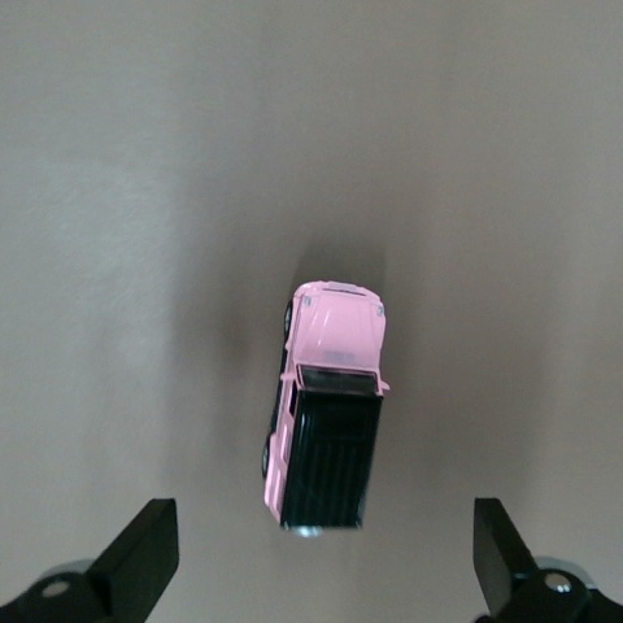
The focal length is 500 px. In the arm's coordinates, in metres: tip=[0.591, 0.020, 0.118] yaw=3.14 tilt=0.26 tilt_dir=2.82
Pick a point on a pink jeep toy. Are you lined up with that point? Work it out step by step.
Pink jeep toy: at (318, 451)
Where the gripper would land: (295, 421)
Error right in the image ≈ 0.011 m
Error up in the image ≈ -0.016 m
Image right, in the arm's axes = (cos(yaw), sin(yaw)) = (cos(3.14), sin(3.14)) = (-1.000, 0.002)
Image up, in the arm's axes = (-sin(yaw), cos(yaw)) = (-0.002, -1.000)
Move = error right · image right + error up · image up = 0.011 · (-1.000, 0.002) + (-0.016) · (-0.002, -1.000) = (-0.011, 0.016) m
New position = tip + move = (0.591, 0.020) + (-0.011, 0.016) = (0.580, 0.036) m
Distance to move = √((-0.011)² + 0.016²) = 0.019 m
Lined up (within 0.02 m)? 0.019 < 0.02, so yes
